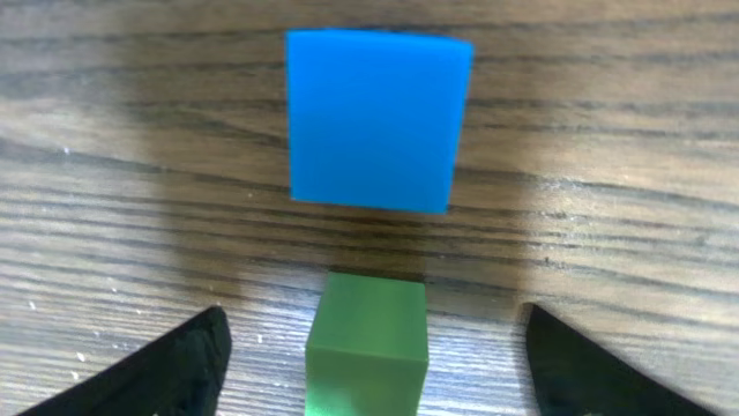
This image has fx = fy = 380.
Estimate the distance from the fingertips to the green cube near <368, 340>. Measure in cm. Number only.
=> 1.8
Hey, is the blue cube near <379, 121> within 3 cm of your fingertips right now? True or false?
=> false
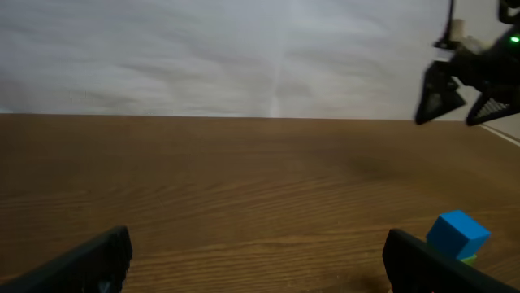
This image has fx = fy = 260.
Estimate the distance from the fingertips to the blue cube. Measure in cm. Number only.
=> 21.9
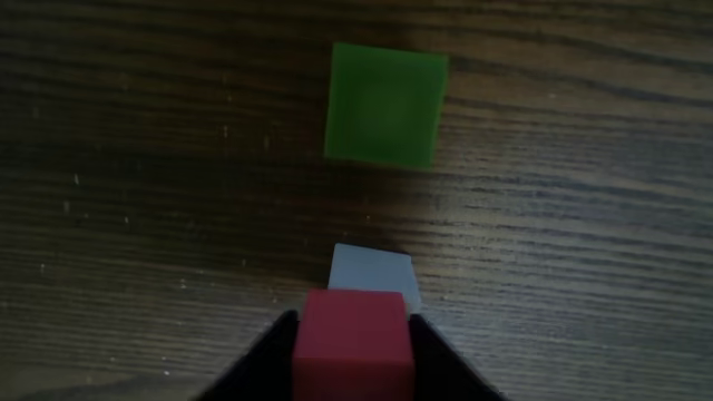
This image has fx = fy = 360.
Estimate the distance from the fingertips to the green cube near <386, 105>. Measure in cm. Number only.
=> 6.0
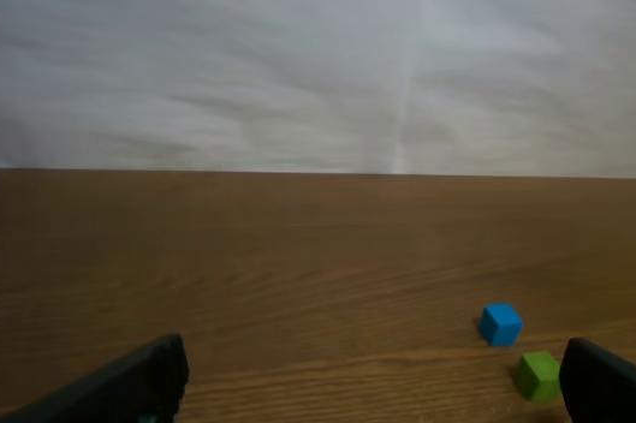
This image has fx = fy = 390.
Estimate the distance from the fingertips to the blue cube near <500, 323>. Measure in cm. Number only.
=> 28.6
